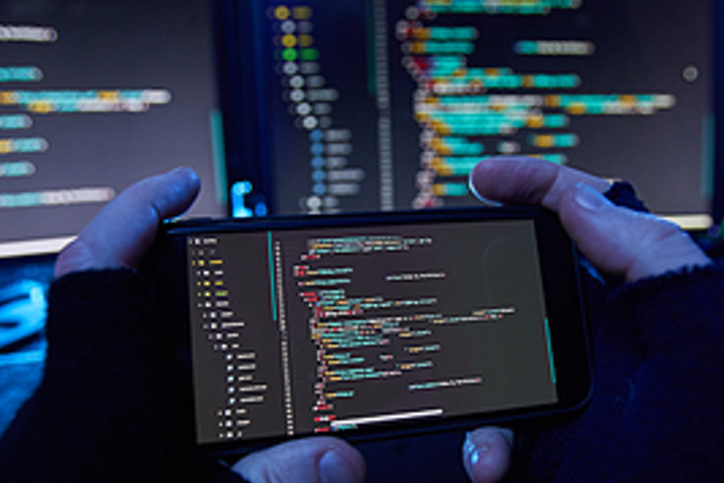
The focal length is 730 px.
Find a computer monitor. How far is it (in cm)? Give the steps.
Position in the image: (481, 80)
Endpoints: (258, 80), (714, 80)
Apparent size = 714 - 258 = 456 px
True size ~ 52.0 cm
Depth = focal length * true size / apparent size = 730 * 52.0 / 456 = 83.2 cm
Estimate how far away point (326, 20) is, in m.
0.800
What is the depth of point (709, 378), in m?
0.469
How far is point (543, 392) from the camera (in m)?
0.556
